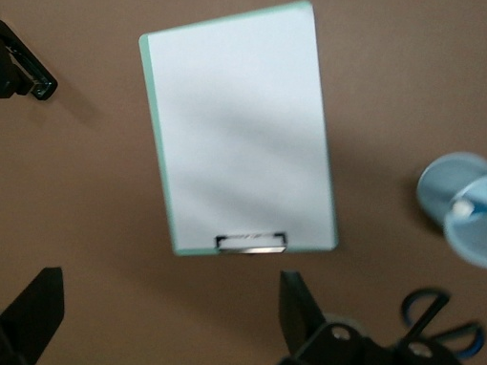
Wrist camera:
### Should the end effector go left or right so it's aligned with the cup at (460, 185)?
right

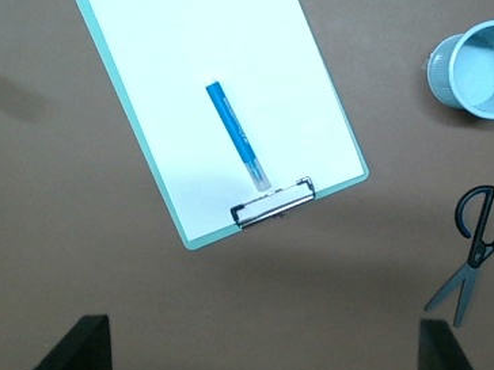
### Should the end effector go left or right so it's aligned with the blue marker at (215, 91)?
left

